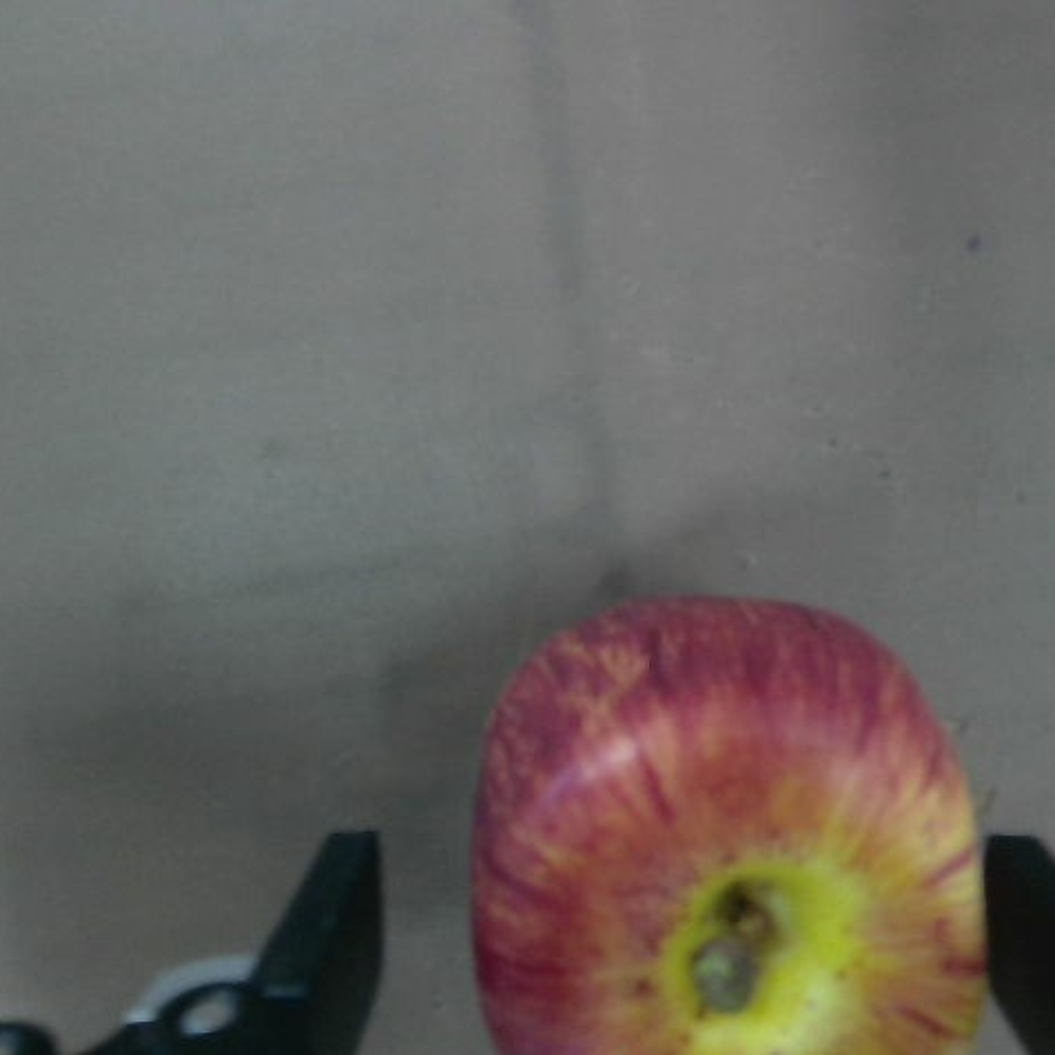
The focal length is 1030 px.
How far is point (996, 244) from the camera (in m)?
0.176
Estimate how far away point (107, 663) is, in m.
0.182
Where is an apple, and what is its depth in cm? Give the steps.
Pixel: (725, 847)
Edge pixels: (475, 831), (974, 831)
Span in the image = 974 - 475 = 499 px
Physical span ≈ 6.3 cm
Distance = focal length * physical span / span in the image = 1030 * 6.3 / 499 = 13.0 cm
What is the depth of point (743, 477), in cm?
18.0
